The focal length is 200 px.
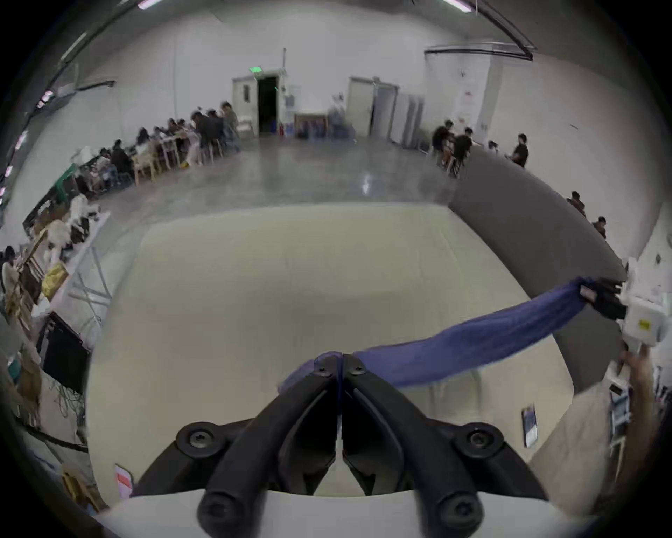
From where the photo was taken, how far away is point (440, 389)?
17.31 inches

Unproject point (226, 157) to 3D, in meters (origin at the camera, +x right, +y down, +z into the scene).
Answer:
(-2.370, -2.416, 3.440)

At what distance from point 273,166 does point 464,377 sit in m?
3.468

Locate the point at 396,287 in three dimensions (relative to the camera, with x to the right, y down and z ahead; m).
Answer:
(0.213, 0.065, 0.683)

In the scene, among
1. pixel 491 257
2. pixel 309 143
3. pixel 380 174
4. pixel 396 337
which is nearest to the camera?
pixel 396 337

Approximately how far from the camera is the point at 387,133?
18.772 ft

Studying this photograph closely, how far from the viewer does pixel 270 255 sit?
0.745 metres

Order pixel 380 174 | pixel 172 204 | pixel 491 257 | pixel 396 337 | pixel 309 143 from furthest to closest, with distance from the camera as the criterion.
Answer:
pixel 309 143
pixel 380 174
pixel 172 204
pixel 491 257
pixel 396 337

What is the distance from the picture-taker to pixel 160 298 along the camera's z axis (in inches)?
21.38

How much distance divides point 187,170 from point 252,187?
7.154 ft

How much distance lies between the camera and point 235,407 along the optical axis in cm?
37.1

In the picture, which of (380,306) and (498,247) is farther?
(498,247)

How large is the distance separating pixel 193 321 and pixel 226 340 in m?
0.148

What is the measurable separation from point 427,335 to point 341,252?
44.7 centimetres

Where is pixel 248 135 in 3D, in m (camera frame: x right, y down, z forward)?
(-2.662, -4.090, 4.794)

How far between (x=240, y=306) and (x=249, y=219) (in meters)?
0.511

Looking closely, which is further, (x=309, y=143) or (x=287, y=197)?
(x=309, y=143)

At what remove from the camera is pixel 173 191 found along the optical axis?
225.6cm

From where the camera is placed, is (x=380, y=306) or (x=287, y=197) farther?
(x=287, y=197)

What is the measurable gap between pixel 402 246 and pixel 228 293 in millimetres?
726

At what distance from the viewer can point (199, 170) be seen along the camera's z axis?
2884 mm

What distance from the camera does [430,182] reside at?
3.141 m

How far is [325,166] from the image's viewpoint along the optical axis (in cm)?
306.2
